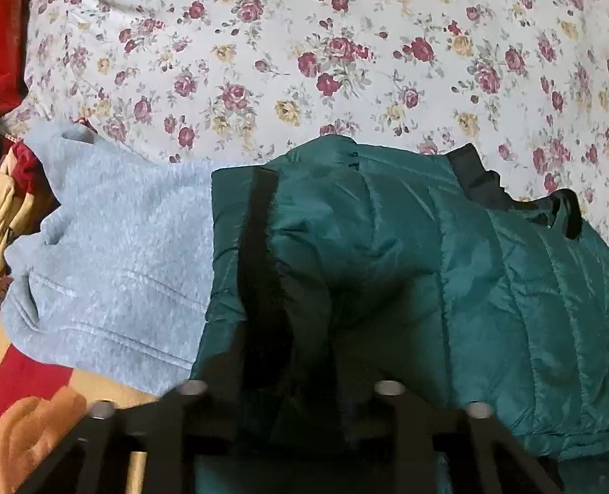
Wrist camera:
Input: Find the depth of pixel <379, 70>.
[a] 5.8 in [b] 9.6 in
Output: [b] 9.6 in
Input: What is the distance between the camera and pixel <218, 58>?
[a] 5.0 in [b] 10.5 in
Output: [b] 10.5 in
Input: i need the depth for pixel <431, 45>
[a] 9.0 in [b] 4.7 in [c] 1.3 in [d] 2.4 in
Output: [a] 9.0 in
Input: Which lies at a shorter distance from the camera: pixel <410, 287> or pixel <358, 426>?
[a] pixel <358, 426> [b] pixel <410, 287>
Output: [a] pixel <358, 426>
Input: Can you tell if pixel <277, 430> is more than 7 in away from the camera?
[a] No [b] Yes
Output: [a] No
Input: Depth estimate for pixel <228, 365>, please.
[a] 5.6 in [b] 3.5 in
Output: [b] 3.5 in
